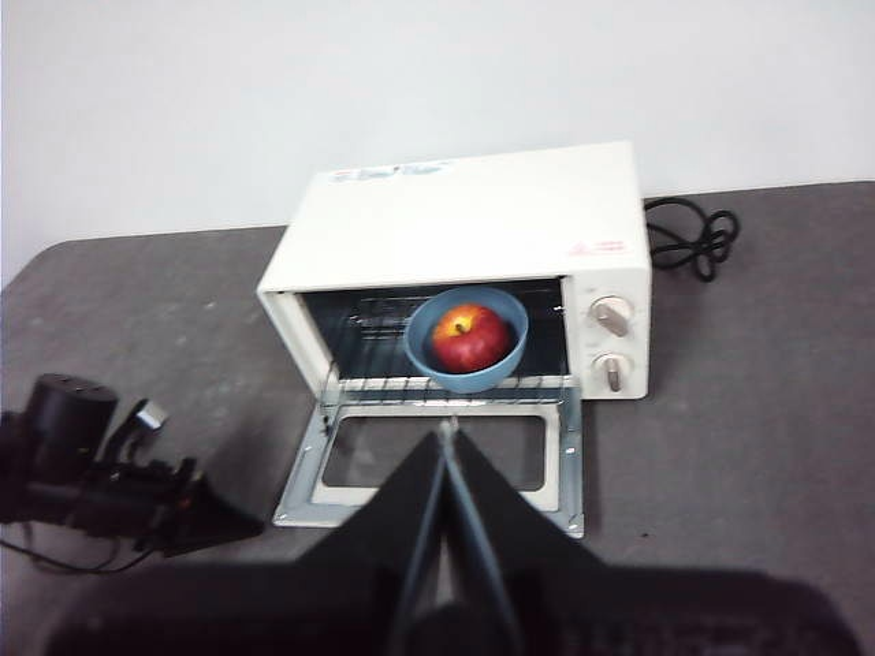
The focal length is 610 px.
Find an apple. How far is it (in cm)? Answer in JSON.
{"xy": [469, 338], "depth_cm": 56.4}
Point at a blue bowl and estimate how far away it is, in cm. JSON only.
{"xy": [499, 301], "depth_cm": 58.3}
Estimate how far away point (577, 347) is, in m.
0.59
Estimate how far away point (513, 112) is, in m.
0.85
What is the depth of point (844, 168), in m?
0.84
